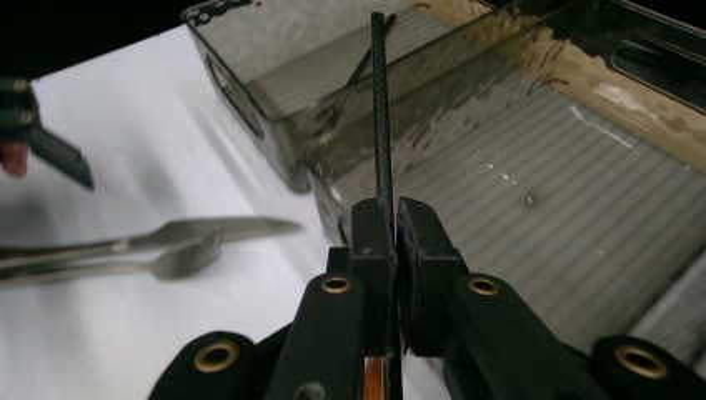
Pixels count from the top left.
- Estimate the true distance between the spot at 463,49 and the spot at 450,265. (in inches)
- 9.1 inches
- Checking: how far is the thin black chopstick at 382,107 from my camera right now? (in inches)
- I'd estimate 4.9 inches.
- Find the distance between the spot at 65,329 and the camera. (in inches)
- The depth is 8.8 inches.
